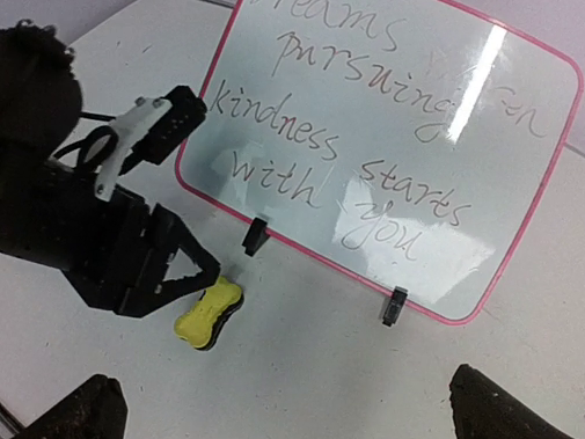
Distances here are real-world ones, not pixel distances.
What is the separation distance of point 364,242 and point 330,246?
0.033m

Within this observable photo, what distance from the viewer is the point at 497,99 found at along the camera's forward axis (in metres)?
0.313

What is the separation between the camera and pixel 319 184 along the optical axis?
0.376m

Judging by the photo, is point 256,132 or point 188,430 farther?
point 256,132

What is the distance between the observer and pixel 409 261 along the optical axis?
1.183ft

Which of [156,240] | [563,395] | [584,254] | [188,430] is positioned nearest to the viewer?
[156,240]

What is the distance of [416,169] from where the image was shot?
1.134ft

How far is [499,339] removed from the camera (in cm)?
38.0

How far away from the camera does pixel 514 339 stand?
38.1cm

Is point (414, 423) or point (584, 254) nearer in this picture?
point (414, 423)

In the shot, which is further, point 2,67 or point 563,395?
point 563,395

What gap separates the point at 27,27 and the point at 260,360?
320 millimetres

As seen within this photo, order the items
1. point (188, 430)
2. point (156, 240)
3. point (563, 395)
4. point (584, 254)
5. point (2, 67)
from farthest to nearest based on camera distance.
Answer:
point (584, 254) > point (563, 395) > point (188, 430) > point (156, 240) > point (2, 67)

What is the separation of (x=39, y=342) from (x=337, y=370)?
29.4 centimetres

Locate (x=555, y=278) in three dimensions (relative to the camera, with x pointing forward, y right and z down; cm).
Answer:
(42.5, 33.0, 7.8)

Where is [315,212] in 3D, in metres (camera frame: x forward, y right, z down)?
(0.381, 0.022, -0.007)

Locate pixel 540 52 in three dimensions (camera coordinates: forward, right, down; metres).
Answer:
(0.292, 0.226, -0.148)

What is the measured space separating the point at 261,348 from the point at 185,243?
16.0 centimetres

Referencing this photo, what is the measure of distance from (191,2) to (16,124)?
0.700 m

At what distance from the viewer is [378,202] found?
1.185 ft

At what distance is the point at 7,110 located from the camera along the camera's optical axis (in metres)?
0.112

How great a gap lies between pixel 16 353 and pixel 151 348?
0.146 m

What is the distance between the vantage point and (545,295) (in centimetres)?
41.2
